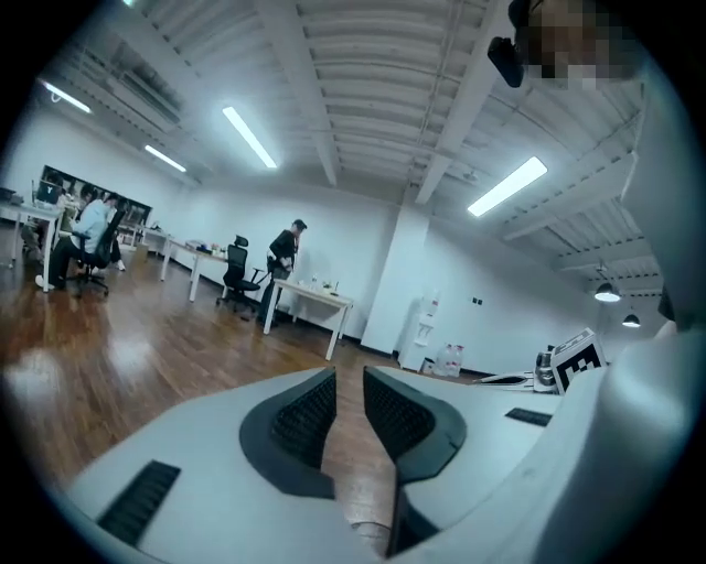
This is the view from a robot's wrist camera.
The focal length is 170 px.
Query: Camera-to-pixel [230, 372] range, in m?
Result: approx. 1.02 metres
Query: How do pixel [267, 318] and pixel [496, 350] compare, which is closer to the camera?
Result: pixel [267, 318]
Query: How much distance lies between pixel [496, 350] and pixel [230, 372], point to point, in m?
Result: approx. 4.04 metres
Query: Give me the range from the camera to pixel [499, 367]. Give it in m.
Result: approx. 2.50 metres
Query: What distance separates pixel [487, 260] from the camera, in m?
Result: approx. 2.73 metres
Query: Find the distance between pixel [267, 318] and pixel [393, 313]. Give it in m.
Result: approx. 1.87 metres
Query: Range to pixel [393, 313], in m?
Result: approx. 2.67 metres
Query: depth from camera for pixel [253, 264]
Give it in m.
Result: approx. 3.16 metres
